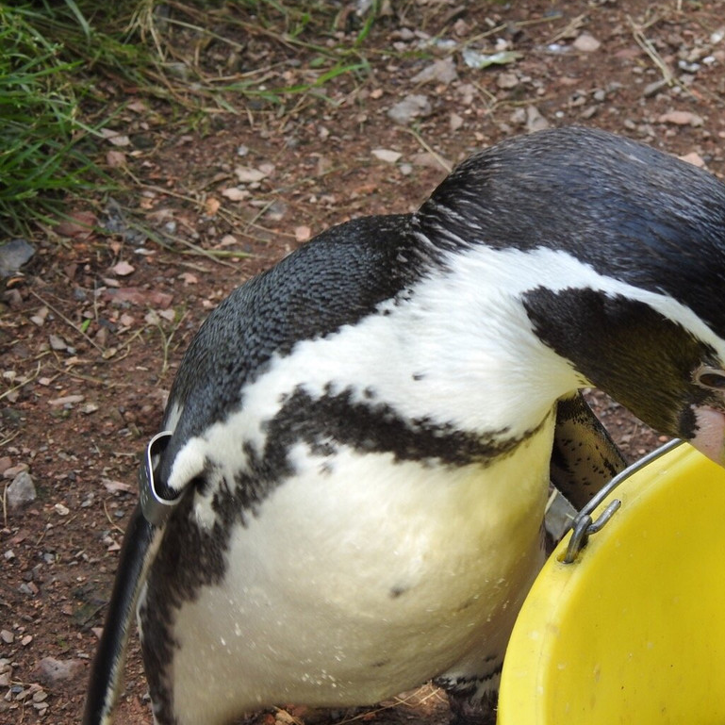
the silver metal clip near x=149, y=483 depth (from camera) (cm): 80.2
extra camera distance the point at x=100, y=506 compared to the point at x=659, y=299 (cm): 35.8
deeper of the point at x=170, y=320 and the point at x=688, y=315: point at x=170, y=320
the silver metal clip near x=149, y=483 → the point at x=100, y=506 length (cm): 26.1
